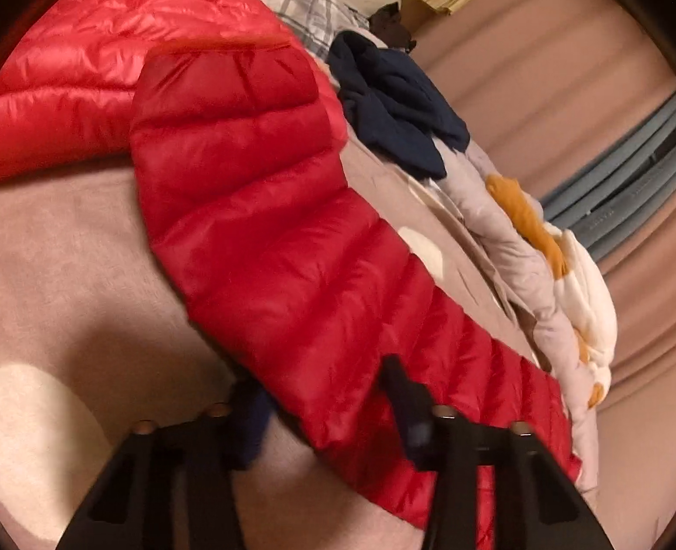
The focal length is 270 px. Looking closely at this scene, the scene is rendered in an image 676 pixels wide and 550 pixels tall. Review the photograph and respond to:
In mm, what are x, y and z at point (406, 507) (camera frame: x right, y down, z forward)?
(31, 102, 83)

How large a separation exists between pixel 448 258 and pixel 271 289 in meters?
0.26

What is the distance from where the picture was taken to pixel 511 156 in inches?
35.30

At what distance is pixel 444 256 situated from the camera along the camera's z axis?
0.30 metres

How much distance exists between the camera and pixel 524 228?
0.50 metres

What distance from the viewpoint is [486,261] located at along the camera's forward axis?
350 millimetres

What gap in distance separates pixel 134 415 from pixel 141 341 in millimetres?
28

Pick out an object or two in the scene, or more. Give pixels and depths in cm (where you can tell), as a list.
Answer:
- rumpled grey quilt [502,237]: 38.2 cm
- navy garment [397,111]: 34.9 cm
- dotted bedspread [62,263]
- white plush toy [589,307]
- red jacket [480,386]
- curtain [554,80]

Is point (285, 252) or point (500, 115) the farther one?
point (500, 115)

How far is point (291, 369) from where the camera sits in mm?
85

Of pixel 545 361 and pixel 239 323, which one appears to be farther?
pixel 545 361

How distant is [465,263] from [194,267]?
328mm

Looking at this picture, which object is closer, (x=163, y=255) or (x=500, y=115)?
(x=163, y=255)

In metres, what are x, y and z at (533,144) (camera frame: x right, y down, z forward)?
(0.826, -0.570, 0.819)

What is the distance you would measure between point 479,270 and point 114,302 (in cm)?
39.9

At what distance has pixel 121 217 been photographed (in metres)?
0.09

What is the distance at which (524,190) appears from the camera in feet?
2.99

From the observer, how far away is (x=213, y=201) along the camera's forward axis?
0.10 m
